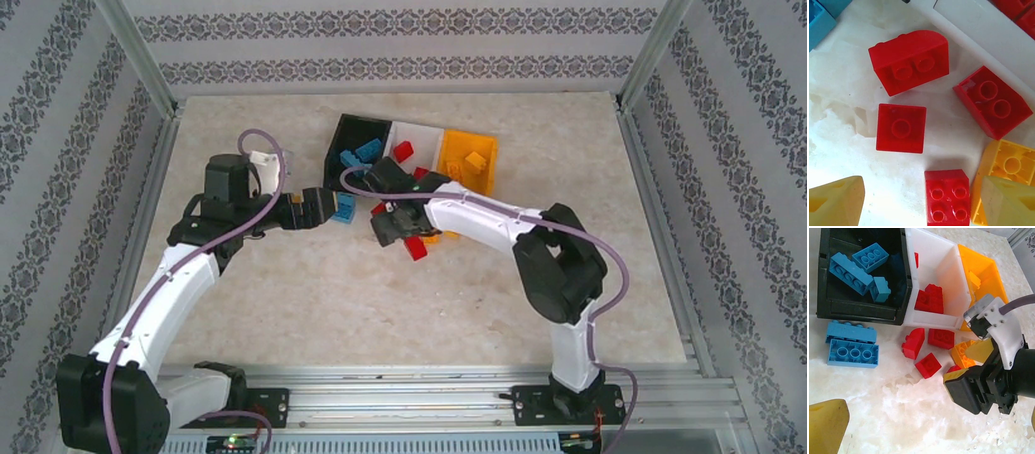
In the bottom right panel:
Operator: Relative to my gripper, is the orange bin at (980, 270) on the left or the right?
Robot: right
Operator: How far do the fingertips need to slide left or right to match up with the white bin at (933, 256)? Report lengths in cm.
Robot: left: 1.7
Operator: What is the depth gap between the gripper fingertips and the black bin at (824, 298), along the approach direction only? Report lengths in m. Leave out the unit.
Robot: 0.162
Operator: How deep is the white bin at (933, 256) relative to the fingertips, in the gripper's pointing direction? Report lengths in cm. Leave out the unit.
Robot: 37.4
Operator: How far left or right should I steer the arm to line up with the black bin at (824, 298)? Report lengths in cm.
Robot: left: 14.7
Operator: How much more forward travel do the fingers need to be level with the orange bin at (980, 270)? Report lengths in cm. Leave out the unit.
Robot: 43.0
